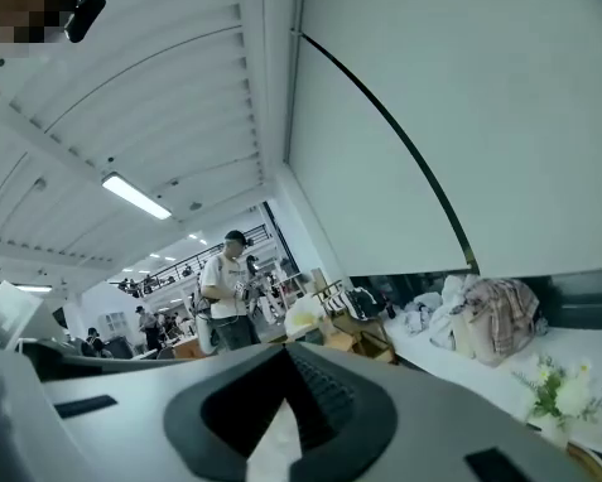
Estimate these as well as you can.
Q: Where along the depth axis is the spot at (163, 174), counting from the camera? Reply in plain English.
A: Approximately 6.9 ft.
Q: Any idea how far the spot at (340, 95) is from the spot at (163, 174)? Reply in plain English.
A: Roughly 7.6 ft.
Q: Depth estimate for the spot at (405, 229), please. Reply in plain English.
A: It's 3.7 ft away.
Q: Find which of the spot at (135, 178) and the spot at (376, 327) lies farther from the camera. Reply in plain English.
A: The spot at (135, 178) sits farther back.
